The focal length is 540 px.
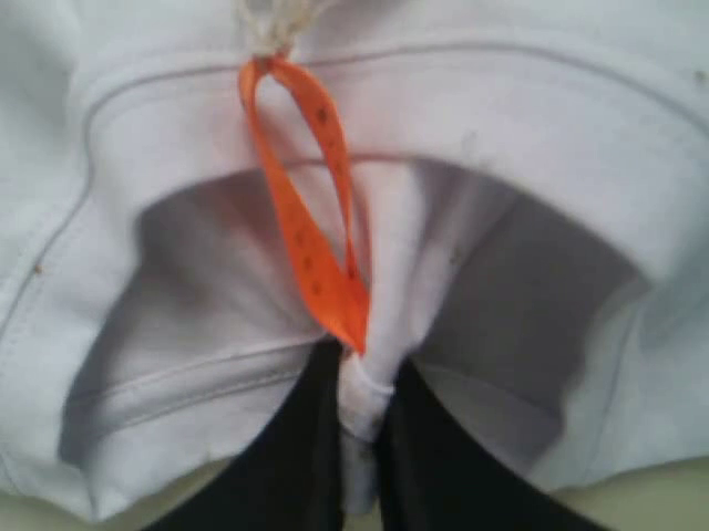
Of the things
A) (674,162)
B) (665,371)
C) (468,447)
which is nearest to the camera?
(468,447)

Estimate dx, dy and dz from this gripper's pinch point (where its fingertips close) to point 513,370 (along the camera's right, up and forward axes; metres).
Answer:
(0.035, 0.003, 0.004)

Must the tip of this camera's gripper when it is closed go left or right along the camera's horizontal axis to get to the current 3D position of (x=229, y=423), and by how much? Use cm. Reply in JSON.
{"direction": "left", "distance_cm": 3.0}

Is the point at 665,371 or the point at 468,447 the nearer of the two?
the point at 468,447

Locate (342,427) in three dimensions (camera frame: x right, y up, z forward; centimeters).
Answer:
(-0.1, -2.8, 8.3)

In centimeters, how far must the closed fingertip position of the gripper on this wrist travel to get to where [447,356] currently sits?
2.0

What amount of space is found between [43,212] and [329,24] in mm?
70

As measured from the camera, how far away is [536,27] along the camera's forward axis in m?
0.098

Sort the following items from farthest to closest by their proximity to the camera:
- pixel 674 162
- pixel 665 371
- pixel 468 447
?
pixel 665 371 > pixel 674 162 > pixel 468 447

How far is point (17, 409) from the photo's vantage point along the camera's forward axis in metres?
0.117

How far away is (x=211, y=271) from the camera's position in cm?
11.6

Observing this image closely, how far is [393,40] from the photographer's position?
103mm

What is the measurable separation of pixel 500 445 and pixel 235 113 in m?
0.093

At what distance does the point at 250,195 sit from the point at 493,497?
0.072 metres

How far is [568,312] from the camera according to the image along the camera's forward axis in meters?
0.118

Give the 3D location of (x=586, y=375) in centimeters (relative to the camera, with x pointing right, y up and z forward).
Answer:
(5.2, -3.0, 12.3)

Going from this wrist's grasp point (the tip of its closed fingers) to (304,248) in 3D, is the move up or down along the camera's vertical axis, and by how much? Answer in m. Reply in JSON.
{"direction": "up", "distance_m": 0.030}

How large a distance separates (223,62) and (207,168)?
0.020m

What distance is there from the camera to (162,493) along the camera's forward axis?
0.132 m

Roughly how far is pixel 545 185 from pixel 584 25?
0.095ft

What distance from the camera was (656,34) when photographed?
0.323ft

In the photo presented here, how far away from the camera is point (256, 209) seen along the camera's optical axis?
4.42 inches

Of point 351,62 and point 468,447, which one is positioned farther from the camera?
point 351,62

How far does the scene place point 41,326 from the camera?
0.116 meters

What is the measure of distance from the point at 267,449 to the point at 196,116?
0.206ft

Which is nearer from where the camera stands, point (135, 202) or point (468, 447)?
point (468, 447)

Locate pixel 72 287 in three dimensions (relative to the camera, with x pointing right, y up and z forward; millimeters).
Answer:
(-58, -10, 115)
